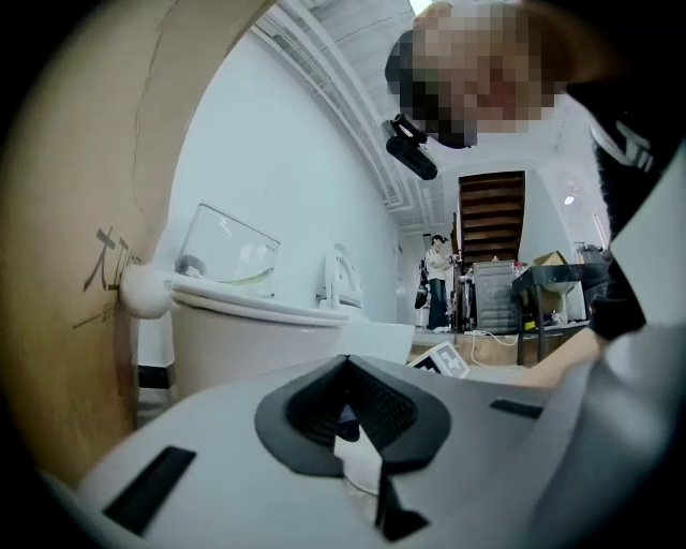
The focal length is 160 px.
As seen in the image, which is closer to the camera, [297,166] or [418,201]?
[297,166]

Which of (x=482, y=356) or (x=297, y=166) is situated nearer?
(x=297, y=166)

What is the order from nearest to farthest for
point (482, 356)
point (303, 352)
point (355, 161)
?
point (303, 352) < point (482, 356) < point (355, 161)

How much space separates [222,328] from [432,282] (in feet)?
8.534

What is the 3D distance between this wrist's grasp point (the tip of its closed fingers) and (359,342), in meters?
0.800

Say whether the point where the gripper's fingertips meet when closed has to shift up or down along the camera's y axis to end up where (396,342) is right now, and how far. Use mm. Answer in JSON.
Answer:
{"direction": "down", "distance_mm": 311}

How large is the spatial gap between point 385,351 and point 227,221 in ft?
3.090

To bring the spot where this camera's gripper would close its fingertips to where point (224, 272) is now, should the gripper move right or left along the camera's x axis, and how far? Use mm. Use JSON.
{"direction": "left", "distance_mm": 397}

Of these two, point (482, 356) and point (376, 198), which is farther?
point (376, 198)

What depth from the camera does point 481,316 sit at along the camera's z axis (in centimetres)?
138.7

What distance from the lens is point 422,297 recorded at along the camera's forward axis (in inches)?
96.89

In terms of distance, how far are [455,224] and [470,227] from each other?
0.576m

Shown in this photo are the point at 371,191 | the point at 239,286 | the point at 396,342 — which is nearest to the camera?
the point at 239,286

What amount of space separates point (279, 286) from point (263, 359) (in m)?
0.771

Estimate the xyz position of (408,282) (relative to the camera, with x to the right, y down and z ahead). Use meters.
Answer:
(1.752, 0.184, 3.997)

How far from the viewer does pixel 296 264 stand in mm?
1024

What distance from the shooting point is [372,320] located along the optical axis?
1978mm

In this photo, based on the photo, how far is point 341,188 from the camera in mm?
1545

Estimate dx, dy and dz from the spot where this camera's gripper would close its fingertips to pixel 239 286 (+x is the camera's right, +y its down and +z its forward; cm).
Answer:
(-31.2, -1.9, 32.8)

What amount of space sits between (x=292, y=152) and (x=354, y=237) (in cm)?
99.8

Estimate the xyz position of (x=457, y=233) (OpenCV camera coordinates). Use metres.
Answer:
(2.463, -0.899, 2.953)

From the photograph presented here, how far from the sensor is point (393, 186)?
235.5 cm

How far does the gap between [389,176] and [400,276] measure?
1.976 meters

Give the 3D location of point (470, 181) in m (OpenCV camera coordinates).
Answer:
(2.073, -1.511, 1.979)

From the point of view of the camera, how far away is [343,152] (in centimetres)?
163.8

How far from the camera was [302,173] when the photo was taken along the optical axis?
3.584 feet

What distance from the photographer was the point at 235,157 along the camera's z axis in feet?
2.172
